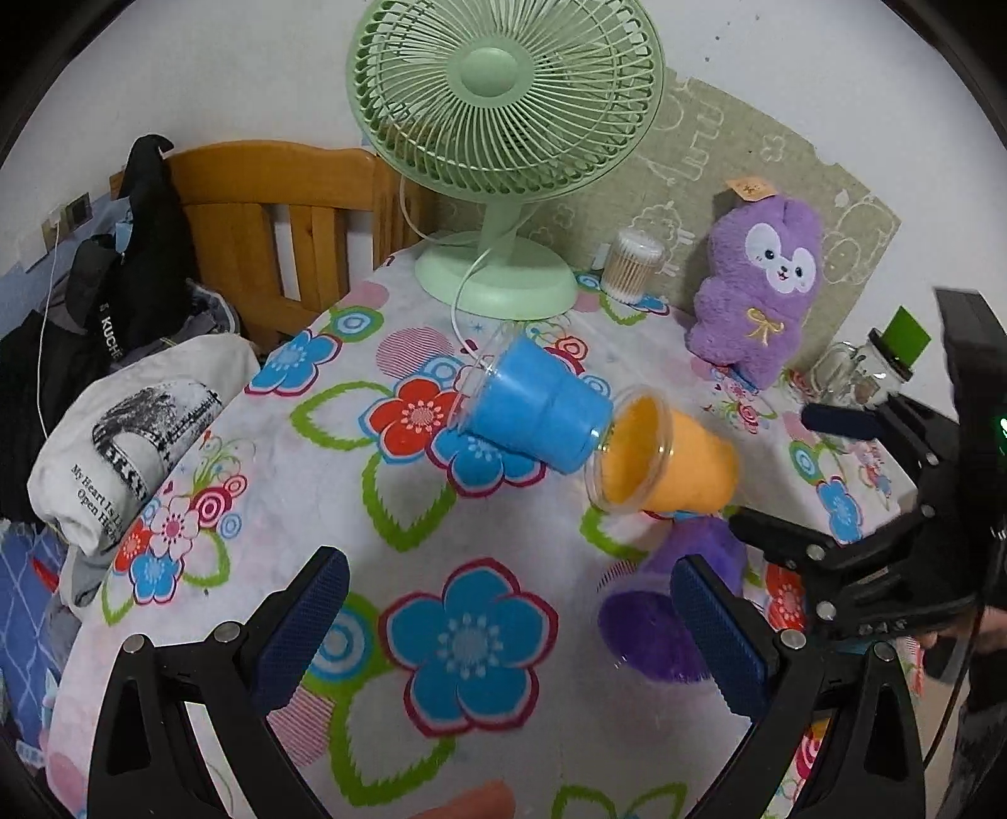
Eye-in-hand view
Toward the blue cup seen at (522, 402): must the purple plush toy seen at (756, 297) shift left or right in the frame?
left
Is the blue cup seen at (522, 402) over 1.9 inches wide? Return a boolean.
True
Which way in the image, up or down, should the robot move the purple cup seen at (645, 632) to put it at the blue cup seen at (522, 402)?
up
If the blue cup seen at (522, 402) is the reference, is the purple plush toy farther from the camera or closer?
farther
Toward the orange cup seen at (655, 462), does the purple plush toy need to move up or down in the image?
down
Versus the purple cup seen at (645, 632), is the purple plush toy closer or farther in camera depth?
farther
